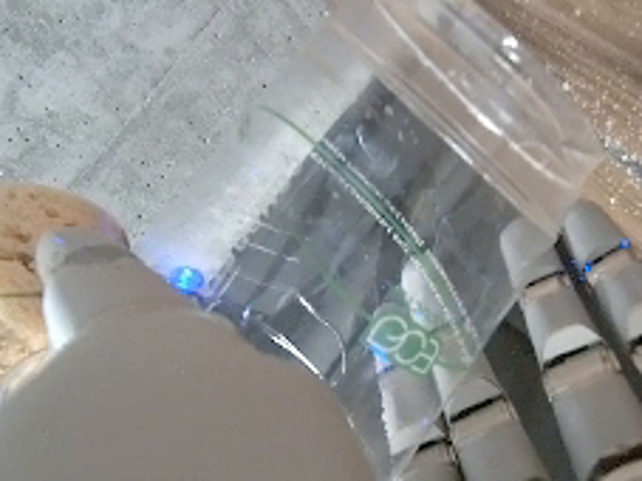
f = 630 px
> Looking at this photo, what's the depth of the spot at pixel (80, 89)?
About 87 centimetres.
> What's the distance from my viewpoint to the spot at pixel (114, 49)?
About 86 centimetres.
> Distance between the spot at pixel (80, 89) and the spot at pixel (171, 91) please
About 11 centimetres.
